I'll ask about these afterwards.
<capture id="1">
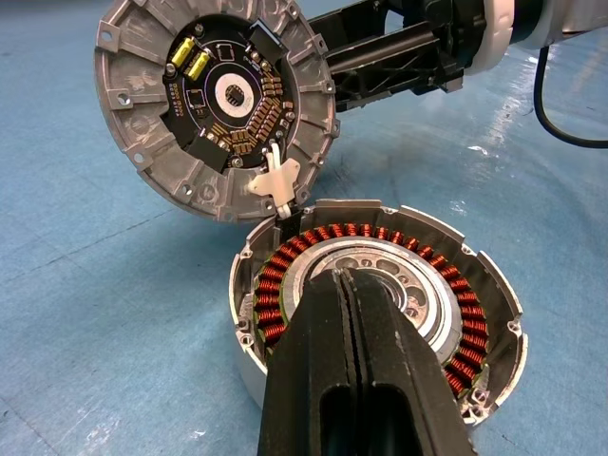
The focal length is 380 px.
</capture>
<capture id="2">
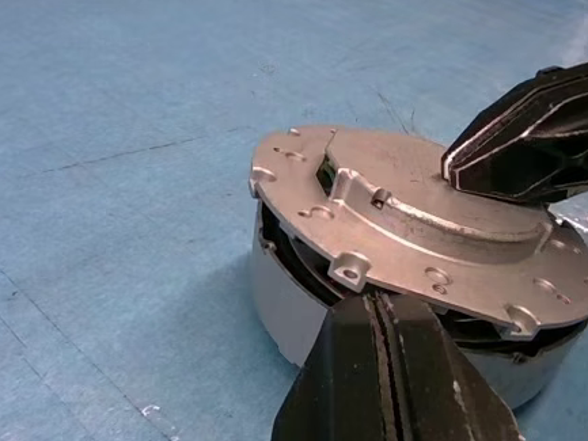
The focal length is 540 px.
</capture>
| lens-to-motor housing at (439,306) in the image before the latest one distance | 13 cm |
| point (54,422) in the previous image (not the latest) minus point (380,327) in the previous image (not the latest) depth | 4 cm |
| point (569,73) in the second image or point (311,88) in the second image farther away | point (311,88) in the second image |
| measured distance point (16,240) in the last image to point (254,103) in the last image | 12 cm |
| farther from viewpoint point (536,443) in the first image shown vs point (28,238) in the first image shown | point (28,238) in the first image shown |
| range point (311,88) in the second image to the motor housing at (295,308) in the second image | 17 cm |
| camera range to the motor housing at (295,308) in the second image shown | 12 cm |
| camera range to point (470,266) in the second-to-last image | 14 cm |
